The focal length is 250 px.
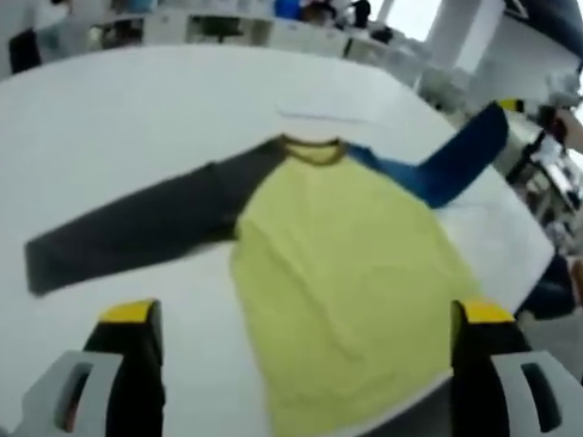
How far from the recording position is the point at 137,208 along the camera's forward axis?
293 mm

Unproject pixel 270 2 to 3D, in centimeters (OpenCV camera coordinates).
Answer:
(-22.8, -197.1, 171.5)

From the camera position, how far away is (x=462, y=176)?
40.6 cm

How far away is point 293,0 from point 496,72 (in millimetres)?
3960

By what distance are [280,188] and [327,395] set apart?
28.1 centimetres

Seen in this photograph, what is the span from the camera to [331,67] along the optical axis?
2.931 feet

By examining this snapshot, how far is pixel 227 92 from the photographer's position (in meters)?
0.547

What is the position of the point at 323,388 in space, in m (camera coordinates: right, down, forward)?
(0.029, 0.173, 0.213)

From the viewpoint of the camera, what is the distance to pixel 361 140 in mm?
534

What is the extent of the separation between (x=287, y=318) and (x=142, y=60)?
86.8 centimetres

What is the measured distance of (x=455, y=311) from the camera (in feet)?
0.304

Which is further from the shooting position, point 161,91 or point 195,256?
point 161,91

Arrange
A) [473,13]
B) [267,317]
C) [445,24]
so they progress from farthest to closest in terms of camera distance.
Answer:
[445,24] → [473,13] → [267,317]

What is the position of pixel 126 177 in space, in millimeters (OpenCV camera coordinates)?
(-250, -56, 321)

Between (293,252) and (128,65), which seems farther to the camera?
(128,65)

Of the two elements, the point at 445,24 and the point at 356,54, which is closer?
the point at 356,54

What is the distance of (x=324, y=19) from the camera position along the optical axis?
192.5 cm

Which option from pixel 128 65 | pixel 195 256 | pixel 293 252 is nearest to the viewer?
pixel 195 256

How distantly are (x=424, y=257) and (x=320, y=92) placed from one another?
547 mm

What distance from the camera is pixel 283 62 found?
792mm

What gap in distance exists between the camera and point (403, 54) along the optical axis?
201.1 cm

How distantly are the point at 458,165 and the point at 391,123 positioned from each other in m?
0.295

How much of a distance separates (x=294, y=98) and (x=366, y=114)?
0.676 feet
